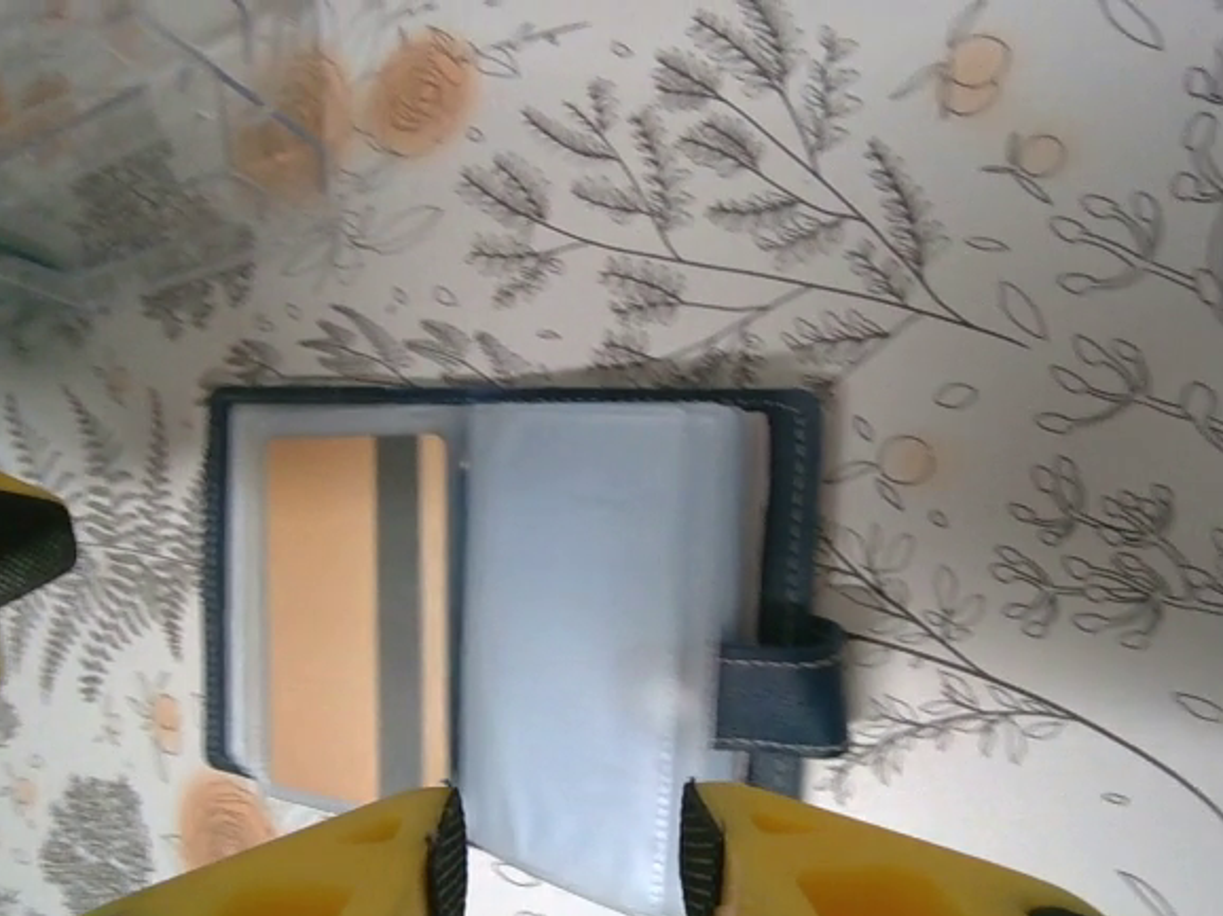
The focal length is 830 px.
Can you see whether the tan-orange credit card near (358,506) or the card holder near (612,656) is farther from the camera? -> the tan-orange credit card
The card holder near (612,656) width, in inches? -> approximately 4.0in
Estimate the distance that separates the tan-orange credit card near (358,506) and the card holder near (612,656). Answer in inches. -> approximately 2.7in
